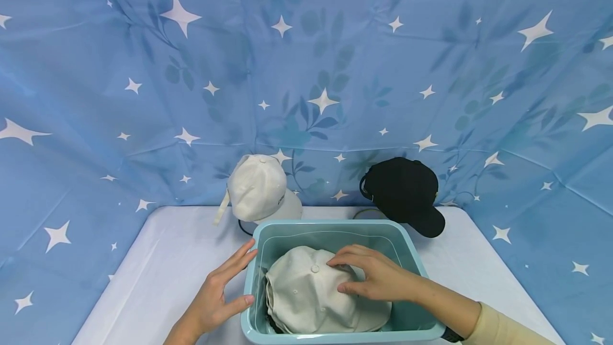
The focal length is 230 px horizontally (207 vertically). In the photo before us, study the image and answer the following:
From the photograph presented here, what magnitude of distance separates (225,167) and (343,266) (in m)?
0.41

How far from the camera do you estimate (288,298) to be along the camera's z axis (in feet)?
1.37

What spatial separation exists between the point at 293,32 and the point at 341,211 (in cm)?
56.4

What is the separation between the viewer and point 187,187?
0.67 meters

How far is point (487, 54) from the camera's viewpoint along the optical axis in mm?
415

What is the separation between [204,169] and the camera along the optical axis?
636mm

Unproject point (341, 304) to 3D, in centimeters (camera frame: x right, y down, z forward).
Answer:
(6.8, 25.6, 39.1)

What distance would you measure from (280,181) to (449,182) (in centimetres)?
54.0

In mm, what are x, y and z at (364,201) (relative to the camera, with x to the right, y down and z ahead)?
(209, 109, 761)

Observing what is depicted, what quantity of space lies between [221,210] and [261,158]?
0.563 ft

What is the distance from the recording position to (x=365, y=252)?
39.8cm

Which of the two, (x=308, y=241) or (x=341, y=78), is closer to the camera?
(x=341, y=78)

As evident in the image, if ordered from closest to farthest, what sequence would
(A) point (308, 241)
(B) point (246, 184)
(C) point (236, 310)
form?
(C) point (236, 310)
(B) point (246, 184)
(A) point (308, 241)

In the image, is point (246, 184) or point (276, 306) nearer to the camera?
point (276, 306)

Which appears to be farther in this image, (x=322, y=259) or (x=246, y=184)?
(x=246, y=184)

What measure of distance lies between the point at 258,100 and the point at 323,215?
1.422 feet

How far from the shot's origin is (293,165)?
24.75 inches

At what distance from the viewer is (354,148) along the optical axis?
574mm

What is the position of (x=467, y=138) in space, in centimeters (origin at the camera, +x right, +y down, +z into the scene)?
(41.3, -9.4, 56.4)

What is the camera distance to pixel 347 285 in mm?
397

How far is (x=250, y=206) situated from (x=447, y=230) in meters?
0.59

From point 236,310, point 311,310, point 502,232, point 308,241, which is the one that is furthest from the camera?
point 502,232

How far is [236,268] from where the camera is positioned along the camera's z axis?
390mm
